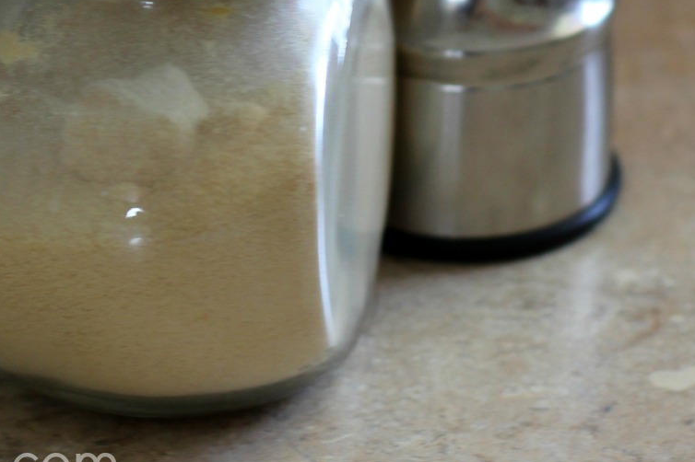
real length of the black rubber base ring: 1.7 inches.
the black rubber base ring z distance from camera: 22.2 inches.
